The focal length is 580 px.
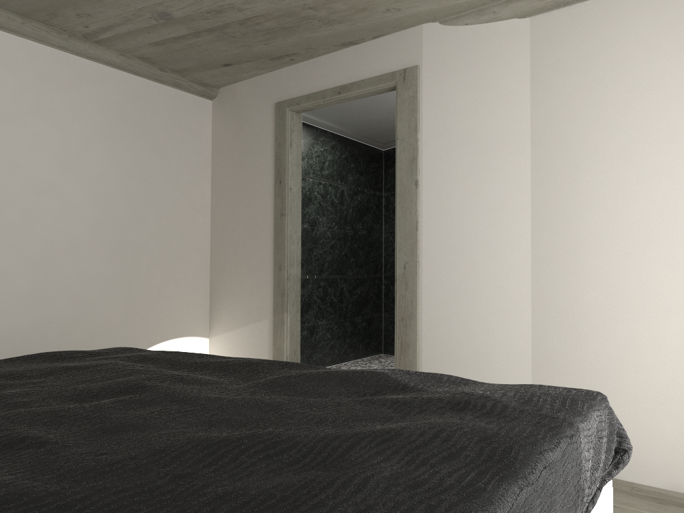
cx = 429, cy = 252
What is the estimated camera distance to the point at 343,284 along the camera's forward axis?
23.6 ft

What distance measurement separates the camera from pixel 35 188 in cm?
397

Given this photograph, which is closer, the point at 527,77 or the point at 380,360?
the point at 527,77

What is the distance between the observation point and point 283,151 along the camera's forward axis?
4718 millimetres

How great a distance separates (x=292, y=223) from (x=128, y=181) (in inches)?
51.8

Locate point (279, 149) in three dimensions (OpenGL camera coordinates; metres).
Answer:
(-1.22, 0.84, -4.75)

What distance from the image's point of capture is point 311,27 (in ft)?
13.0

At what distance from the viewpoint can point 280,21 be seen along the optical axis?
3.87 metres

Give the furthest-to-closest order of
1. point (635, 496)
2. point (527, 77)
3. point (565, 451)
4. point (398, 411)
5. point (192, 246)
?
point (192, 246) → point (527, 77) → point (635, 496) → point (398, 411) → point (565, 451)

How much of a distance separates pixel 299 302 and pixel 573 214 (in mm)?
2437

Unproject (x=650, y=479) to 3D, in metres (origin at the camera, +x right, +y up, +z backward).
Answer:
(1.16, -1.20, -3.08)

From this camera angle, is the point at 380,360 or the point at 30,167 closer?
the point at 30,167

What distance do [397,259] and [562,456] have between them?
9.27ft

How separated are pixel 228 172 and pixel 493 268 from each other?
9.18 ft

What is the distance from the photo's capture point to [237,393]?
1.65m

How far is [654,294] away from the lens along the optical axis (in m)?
3.09

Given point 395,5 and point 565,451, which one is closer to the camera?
point 565,451

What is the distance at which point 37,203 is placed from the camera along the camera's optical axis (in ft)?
13.1

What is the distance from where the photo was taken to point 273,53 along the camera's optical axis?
175 inches

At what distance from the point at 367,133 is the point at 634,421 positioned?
509 cm

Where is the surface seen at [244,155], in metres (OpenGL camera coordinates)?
(-1.60, 0.84, -5.05)

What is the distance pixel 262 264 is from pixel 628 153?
3.05 m

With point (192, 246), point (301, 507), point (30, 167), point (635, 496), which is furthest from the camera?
point (192, 246)
